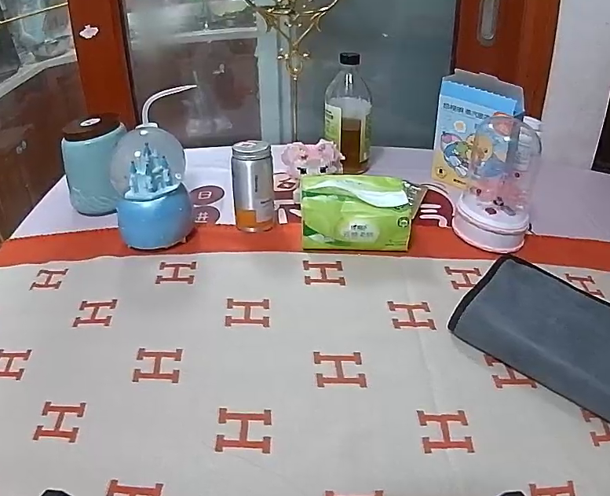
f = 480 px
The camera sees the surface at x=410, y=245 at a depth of 62 centimeters.
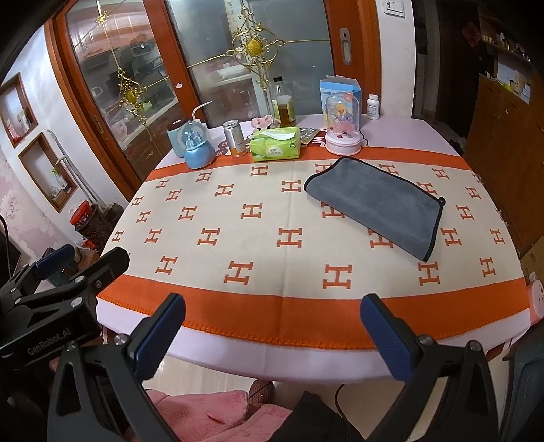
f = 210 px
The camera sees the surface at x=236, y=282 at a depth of 36 centimeters.
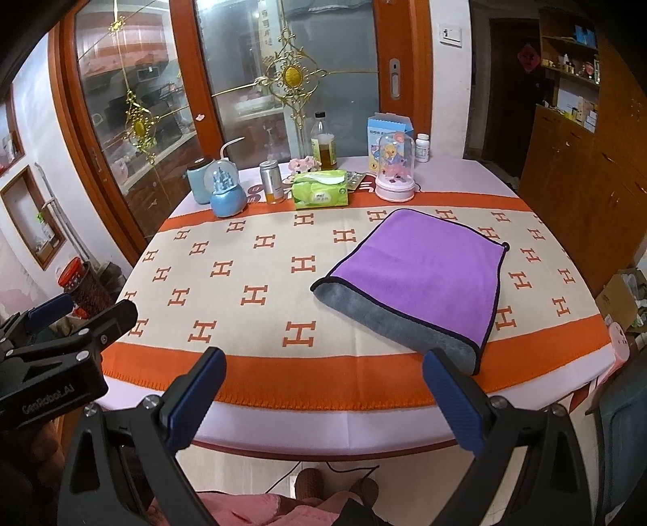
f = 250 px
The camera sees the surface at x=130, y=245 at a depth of 113 centimeters.
